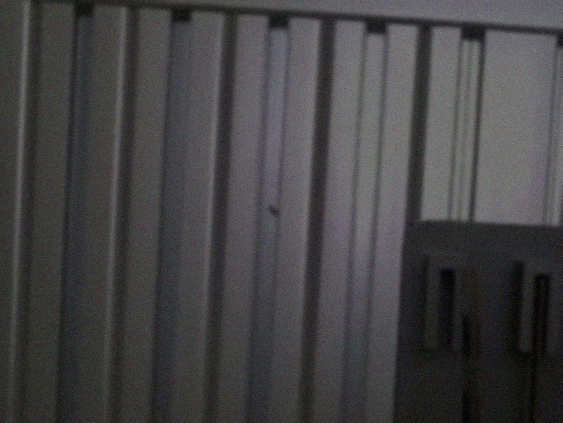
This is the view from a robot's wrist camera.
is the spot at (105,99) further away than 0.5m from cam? no
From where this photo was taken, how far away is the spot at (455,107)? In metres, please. Around 0.318m.
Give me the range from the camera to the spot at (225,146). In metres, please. Estimated at 0.331m.
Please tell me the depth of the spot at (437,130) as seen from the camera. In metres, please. Roughly 0.318m.
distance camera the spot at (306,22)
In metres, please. 0.330m or so.
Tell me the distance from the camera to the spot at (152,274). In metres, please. It's roughly 0.330m from the lens.
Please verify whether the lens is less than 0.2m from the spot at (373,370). no
